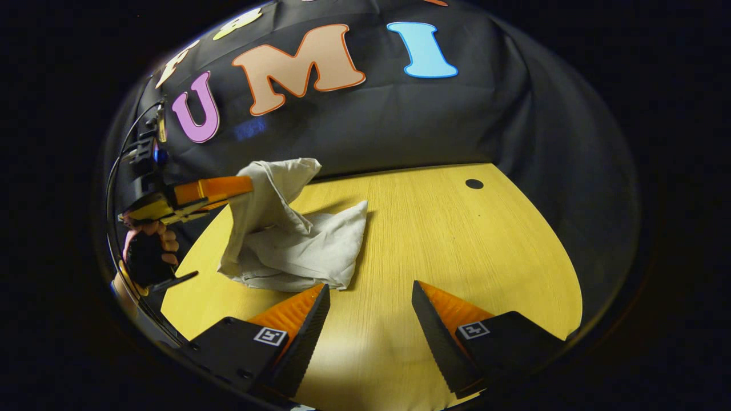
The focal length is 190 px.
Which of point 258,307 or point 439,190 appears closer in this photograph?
point 258,307

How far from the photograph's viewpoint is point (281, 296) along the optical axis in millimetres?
290

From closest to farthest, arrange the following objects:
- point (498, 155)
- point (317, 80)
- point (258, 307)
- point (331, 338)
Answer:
point (331, 338) → point (258, 307) → point (317, 80) → point (498, 155)

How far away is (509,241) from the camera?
0.279 metres

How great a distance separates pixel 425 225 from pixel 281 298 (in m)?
0.340

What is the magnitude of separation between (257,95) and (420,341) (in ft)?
2.508

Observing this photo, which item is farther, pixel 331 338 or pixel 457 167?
pixel 457 167

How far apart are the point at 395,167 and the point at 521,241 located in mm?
456

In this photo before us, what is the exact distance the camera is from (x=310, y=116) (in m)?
0.462

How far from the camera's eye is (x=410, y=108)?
1.434 ft

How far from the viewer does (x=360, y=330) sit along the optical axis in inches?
8.60

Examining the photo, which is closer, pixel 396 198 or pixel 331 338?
pixel 331 338

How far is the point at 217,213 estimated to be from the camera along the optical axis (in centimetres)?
66.6

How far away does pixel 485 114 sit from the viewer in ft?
1.350

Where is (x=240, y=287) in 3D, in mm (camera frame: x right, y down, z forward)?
(-292, 203, 314)

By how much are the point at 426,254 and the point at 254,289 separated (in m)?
0.366

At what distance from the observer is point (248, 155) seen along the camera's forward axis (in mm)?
538

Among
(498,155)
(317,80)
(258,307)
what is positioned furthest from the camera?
(498,155)

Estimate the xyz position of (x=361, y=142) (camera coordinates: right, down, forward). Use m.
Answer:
(-0.015, -0.235, 0.524)

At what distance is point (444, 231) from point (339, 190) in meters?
0.351

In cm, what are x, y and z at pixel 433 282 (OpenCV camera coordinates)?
(11.0, 13.4, 26.2)

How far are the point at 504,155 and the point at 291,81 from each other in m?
0.758

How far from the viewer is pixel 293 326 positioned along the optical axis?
83mm
